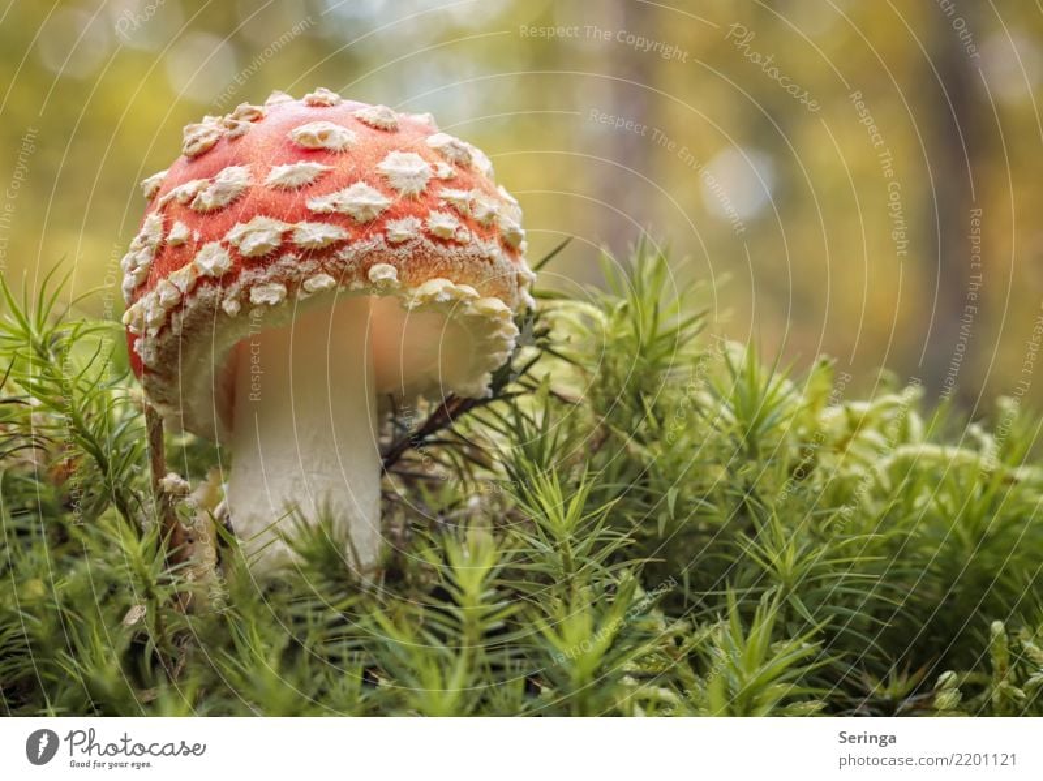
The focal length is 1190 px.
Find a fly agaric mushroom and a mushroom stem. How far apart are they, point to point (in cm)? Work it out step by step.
Fly agaric mushroom: pixel (318, 297), depth ≈ 19.0 cm
Mushroom stem: pixel (307, 434), depth ≈ 21.3 cm
Gap in the image plane ≈ 2.3 cm
Depth gap = 21.3 − 19.0 = 2.3 cm
Total distance = √(gap in the image plane² + depth gap²) = √(2.3² + 2.3²) = 3.3 cm
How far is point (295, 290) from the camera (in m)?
0.188
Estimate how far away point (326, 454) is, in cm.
21.2
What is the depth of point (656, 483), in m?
0.218
